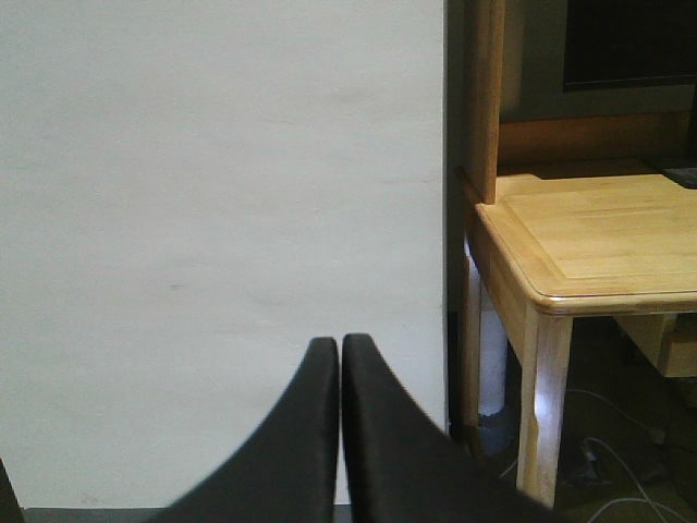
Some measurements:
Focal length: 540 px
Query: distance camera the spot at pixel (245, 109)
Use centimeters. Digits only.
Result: 79.6
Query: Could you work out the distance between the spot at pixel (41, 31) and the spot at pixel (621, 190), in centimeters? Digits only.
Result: 88.5
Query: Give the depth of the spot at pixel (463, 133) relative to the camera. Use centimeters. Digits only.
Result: 94.1
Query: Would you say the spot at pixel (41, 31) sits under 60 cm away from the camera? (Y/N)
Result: N.
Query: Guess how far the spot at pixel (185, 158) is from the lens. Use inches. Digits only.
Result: 32.6
